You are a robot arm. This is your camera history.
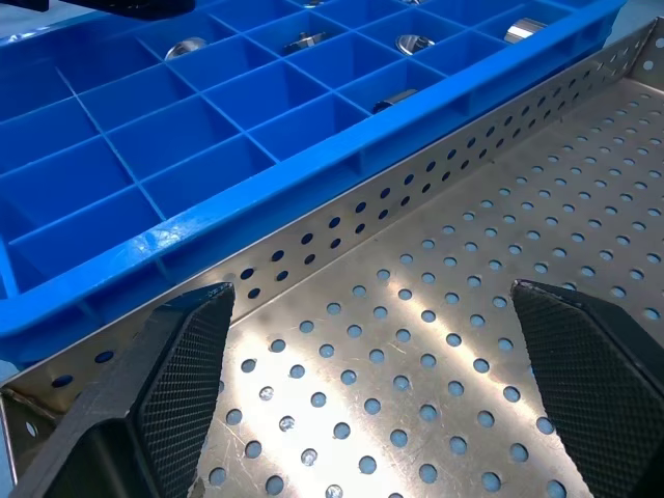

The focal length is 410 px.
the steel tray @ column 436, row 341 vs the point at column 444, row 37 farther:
the point at column 444, row 37
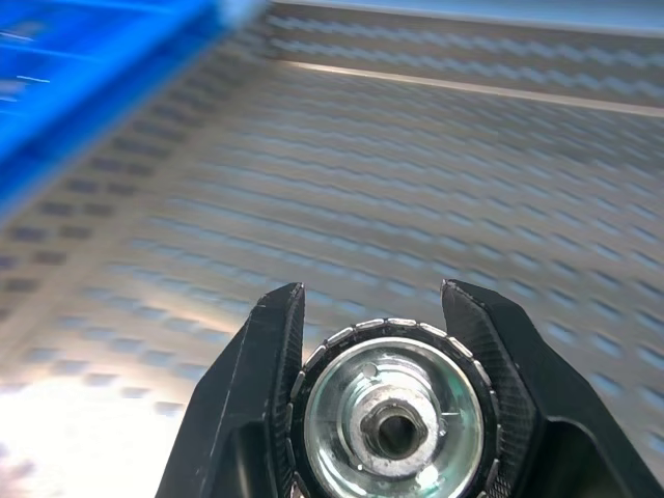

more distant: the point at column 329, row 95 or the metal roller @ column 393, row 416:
the point at column 329, row 95
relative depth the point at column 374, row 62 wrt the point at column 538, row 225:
9 centimetres
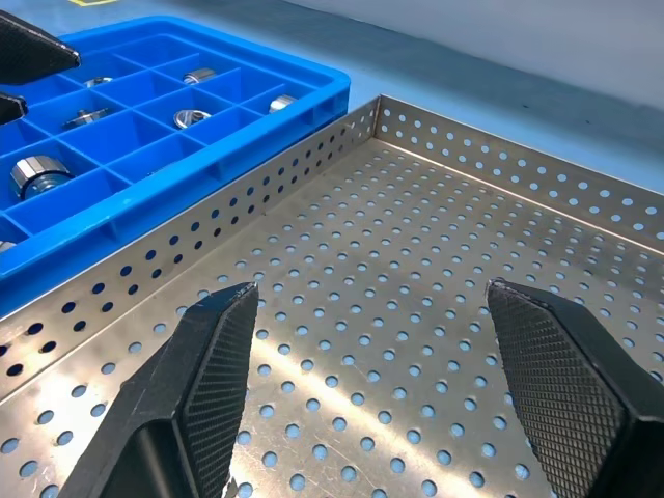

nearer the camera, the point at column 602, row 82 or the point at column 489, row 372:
the point at column 489, row 372
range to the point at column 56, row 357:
20 centimetres
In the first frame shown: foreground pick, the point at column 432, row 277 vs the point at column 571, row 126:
the point at column 432, row 277
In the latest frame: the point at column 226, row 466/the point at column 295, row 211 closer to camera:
the point at column 226, row 466
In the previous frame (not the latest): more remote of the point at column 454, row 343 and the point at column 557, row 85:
the point at column 557, row 85
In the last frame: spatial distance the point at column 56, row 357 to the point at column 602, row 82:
58 centimetres
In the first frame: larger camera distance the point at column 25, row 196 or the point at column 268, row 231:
the point at column 25, row 196
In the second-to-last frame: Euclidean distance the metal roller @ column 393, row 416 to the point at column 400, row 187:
18 centimetres
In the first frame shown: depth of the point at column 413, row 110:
19 centimetres
